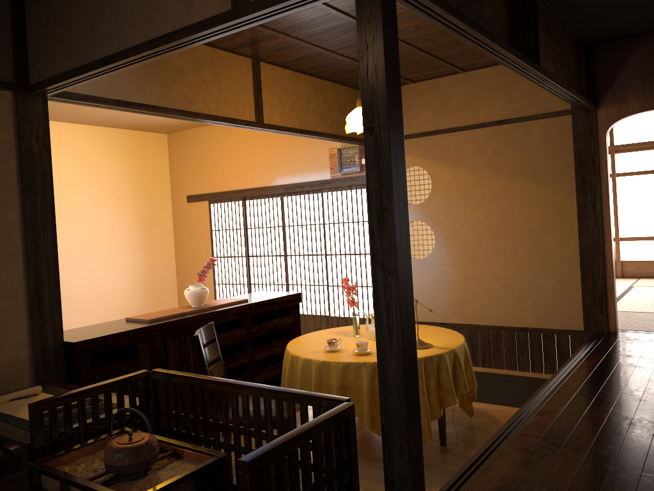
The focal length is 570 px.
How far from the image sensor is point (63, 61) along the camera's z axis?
309cm

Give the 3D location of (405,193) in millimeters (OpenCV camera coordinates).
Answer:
(279, -127, 2016)

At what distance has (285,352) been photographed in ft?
13.6

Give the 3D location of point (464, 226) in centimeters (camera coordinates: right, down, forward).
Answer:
(143, -3, 588)

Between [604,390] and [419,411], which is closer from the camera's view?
[419,411]

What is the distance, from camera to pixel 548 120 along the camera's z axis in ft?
17.6

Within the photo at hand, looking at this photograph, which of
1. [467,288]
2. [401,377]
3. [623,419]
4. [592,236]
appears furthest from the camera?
[467,288]

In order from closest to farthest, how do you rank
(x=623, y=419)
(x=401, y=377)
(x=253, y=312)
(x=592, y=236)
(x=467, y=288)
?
(x=401, y=377) → (x=623, y=419) → (x=253, y=312) → (x=592, y=236) → (x=467, y=288)

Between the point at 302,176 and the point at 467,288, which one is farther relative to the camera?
the point at 302,176

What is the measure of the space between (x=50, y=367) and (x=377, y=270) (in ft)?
7.69

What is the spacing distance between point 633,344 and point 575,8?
269 cm

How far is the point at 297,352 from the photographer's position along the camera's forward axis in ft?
13.0

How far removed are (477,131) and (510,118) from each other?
0.35 meters

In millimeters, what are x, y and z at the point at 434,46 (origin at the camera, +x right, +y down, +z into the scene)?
(933, -1577, 4907)

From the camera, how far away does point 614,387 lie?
3.57m

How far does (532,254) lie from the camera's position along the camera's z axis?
549 centimetres

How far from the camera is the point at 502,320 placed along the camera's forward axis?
5.69 metres

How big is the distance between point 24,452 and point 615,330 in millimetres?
4745

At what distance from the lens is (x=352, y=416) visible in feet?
6.55

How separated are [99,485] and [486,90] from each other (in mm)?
4981

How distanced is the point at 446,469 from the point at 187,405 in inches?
72.1

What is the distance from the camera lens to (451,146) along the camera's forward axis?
592 cm

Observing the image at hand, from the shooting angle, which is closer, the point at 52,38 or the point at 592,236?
the point at 52,38
